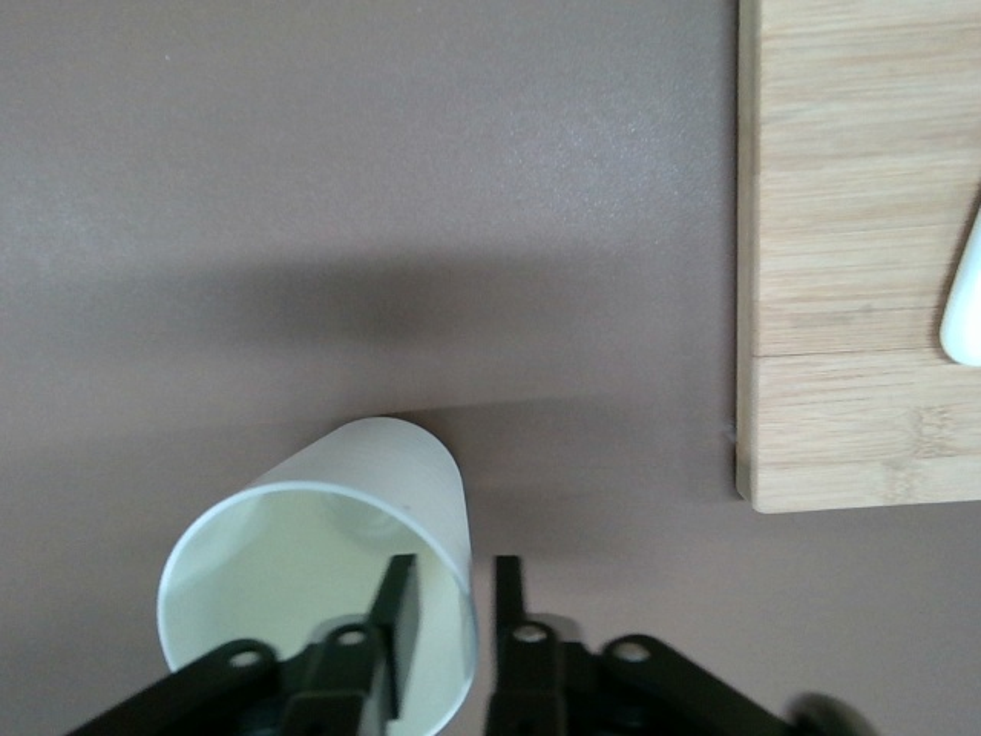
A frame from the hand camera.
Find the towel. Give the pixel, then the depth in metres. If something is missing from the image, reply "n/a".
n/a

